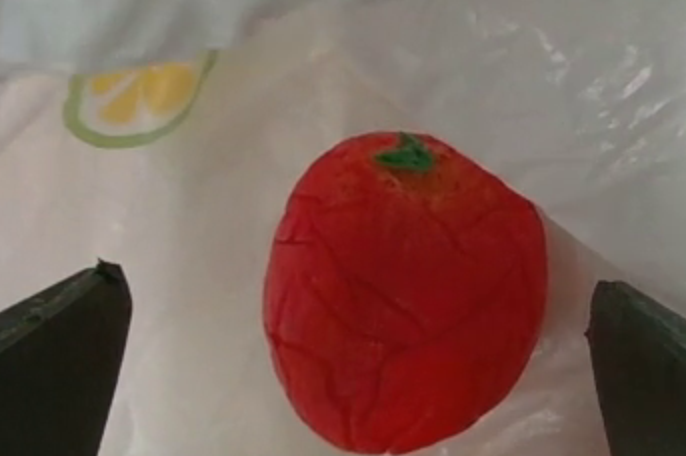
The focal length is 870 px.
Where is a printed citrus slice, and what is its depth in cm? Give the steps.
Location: (125, 107)
Endpoints: (136, 68), (149, 141)
Span in the image = √((149 − 136)² + (141 − 68)²) = 74 px
Physical span ≈ 2.3 cm
Depth = focal length × physical span / span in the image = 870 × 2.3 / 74 = 27.0 cm
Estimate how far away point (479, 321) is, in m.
0.175
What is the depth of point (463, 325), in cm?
17.3
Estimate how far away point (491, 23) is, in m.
0.228
